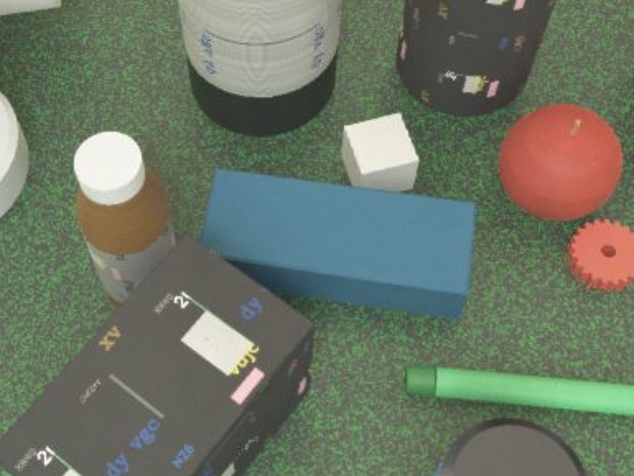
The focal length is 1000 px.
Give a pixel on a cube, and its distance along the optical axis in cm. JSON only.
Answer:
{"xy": [379, 154], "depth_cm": 54.8}

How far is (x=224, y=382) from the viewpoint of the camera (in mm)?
423

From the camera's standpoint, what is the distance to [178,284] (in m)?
0.443

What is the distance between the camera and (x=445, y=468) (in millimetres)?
370

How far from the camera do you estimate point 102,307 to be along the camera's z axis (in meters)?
0.536

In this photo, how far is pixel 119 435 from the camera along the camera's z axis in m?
0.410

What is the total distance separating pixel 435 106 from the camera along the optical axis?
58.9 cm

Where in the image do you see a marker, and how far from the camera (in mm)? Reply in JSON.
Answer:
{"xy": [545, 392], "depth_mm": 508}

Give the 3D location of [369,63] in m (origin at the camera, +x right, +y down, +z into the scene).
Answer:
(0.031, -0.105, 0.614)

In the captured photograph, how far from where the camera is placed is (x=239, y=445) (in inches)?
17.75

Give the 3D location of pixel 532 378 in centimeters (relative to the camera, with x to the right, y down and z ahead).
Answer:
(10.5, 6.9, 51.2)

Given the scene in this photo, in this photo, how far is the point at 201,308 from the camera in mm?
438
